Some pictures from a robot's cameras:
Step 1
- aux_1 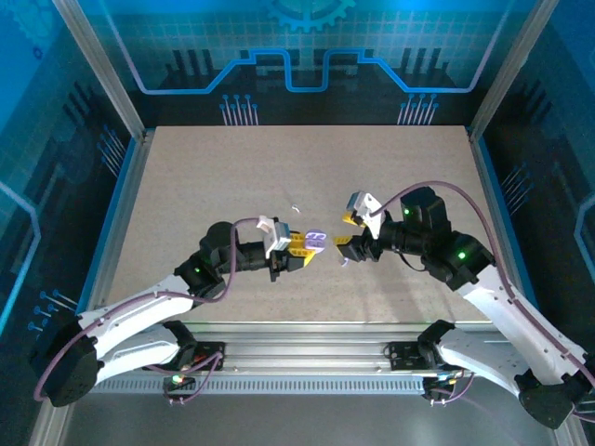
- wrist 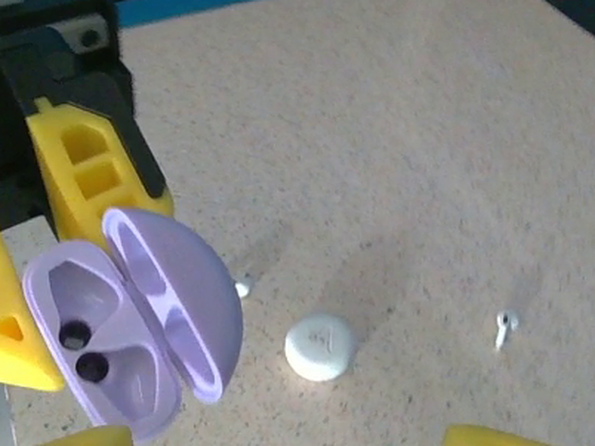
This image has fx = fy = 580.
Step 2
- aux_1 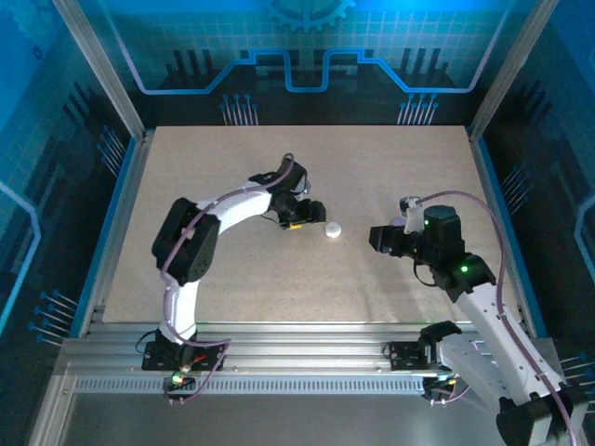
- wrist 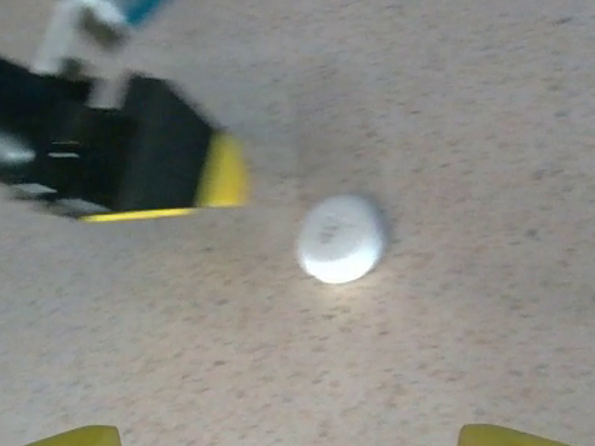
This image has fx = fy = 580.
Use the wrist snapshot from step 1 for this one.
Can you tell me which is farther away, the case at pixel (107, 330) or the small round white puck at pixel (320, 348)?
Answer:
The small round white puck.
